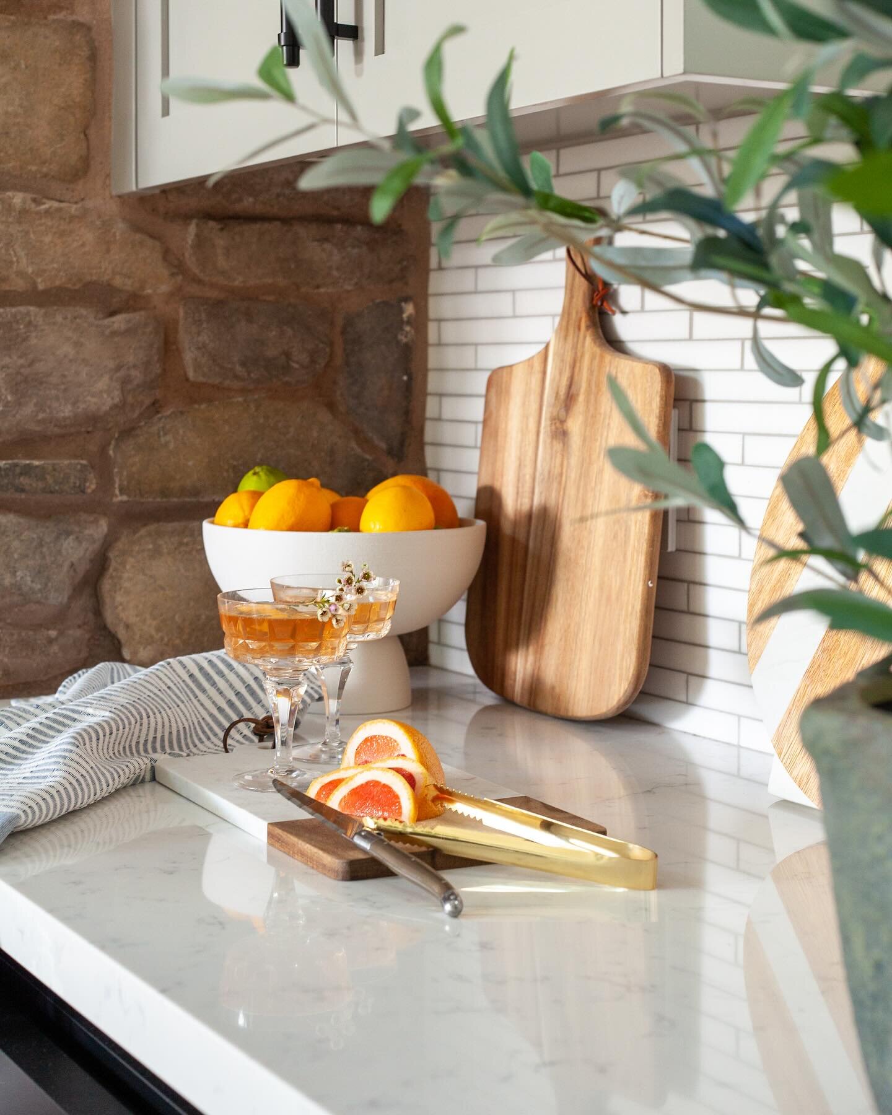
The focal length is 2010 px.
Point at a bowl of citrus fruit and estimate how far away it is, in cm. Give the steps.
Position in the image: (357, 536)
Opposite edges: (221, 505), (459, 599)
Apparent span = √((459 − 221)² + (599 − 505)²) = 256 px
Physical span ≈ 20.4 cm
Distance from the camera = focal length × physical span ÷ apparent span = 2010 × 20.4 ÷ 256 = 160.2 cm
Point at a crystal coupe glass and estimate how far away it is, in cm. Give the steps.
Position in the image: (284, 657)
Opposite edges: (271, 791), (306, 585)
Apparent span = √((306 − 271)² + (791 − 585)²) = 209 px
Physical span ≈ 14.2 cm
Distance from the camera = focal length × physical span ÷ apparent span = 2010 × 14.2 ÷ 209 = 136.6 cm
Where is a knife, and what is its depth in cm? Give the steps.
Position in the image: (379, 847)
Opposite edges: (274, 778), (462, 903)
Apparent span = √((462 − 274)² + (903 − 778)²) = 226 px
Physical span ≈ 12.9 cm
Distance from the camera = focal length × physical span ÷ apparent span = 2010 × 12.9 ÷ 226 = 114.7 cm
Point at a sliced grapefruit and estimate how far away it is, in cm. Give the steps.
Position in the image: (395, 764)
Opposite edges: (306, 787), (428, 773)
Apparent span = √((428 − 306)² + (787 − 773)²) = 123 px
Physical span ≈ 7.8 cm
Distance from the camera = focal length × physical span ÷ apparent span = 2010 × 7.8 ÷ 123 = 127.5 cm
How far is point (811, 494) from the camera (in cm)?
77.0
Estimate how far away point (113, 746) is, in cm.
140.9
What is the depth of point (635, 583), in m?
1.540
